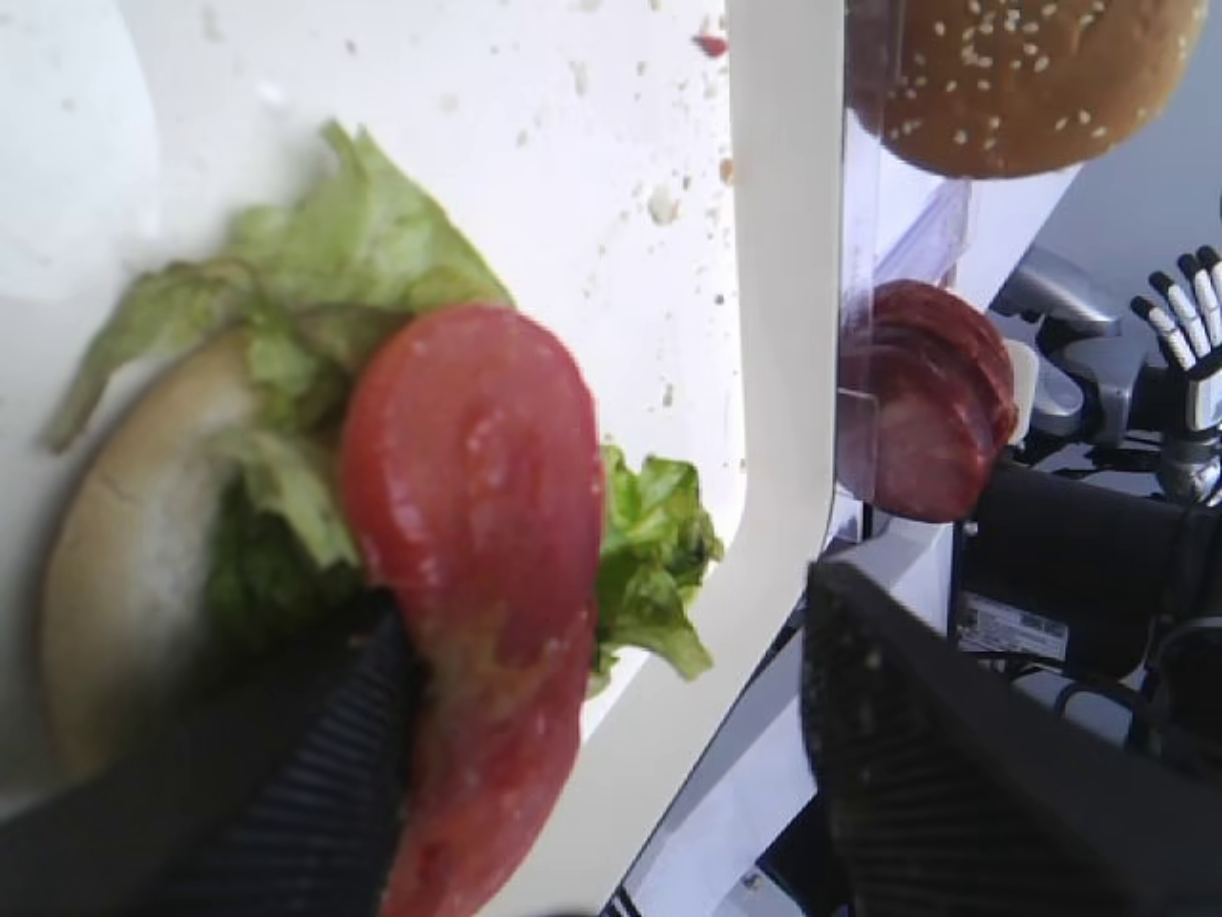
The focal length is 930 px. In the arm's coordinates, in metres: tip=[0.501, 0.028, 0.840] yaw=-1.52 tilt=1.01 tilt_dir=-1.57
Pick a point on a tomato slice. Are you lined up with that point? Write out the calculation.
Tomato slice: at (468, 457)
Where the gripper would land if lowered vertically: (558, 606)
Gap right in the picture ≈ -0.011 m
Gap up in the picture ≈ 0.026 m
Picture right, in the arm's axes = (cos(yaw), sin(yaw)) = (cos(-1.52), sin(-1.52)) = (0.051, -0.999)
Picture up, in the arm's axes = (-sin(yaw), cos(yaw)) = (0.999, 0.051)
Move = gap right × picture right + gap up × picture up = -0.011 × (0.051, -0.999) + 0.026 × (0.999, 0.051) = (0.025, 0.012) m
Target = tip + move = (0.501, 0.028) + (0.025, 0.012) = (0.526, 0.040) m
Distance to move = √(0.025² + 0.012²) = 0.028 m
Lined up (within 0.02 m)? 0.028 ≥ 0.02, so no
